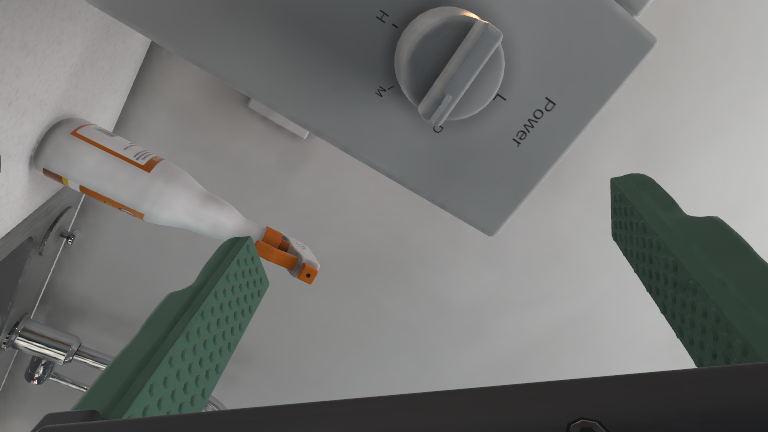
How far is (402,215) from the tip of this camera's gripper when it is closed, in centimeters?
56.1

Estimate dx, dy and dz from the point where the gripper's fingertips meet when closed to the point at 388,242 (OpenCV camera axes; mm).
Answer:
(-6, 34, 581)

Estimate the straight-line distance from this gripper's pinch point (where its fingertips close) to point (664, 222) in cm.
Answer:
6.6

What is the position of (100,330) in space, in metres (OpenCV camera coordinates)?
(-0.450, 0.182, 0.765)

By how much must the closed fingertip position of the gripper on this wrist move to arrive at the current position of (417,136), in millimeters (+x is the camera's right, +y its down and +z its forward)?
(2, -40, 56)

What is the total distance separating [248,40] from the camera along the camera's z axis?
0.18m

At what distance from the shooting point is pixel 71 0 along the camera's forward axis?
0.33 meters

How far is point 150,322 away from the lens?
12.2cm

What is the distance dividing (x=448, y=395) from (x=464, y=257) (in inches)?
27.76

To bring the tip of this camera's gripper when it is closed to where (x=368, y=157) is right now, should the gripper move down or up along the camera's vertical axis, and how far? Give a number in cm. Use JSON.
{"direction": "up", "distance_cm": 3.2}

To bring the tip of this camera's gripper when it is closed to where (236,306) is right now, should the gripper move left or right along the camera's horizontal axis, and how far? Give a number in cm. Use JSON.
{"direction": "left", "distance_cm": 5.6}

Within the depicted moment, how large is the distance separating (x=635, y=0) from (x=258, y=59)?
6.69 inches

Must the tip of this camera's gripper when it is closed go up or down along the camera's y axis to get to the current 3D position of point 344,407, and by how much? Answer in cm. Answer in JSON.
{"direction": "down", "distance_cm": 2.0}

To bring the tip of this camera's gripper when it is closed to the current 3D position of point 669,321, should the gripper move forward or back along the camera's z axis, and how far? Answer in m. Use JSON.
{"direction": "back", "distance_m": 0.043}

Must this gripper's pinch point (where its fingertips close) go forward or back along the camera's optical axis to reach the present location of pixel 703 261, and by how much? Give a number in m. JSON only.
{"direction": "back", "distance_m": 0.057}

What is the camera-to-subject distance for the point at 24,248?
1.814ft

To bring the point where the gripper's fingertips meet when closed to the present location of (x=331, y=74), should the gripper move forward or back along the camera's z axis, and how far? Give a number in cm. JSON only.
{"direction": "forward", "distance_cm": 4.1}

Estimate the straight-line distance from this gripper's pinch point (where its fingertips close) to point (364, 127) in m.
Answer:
0.07

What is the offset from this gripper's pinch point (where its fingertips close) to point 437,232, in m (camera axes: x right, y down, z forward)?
(0.069, 0.019, 0.580)

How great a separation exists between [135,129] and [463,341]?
60.5 centimetres
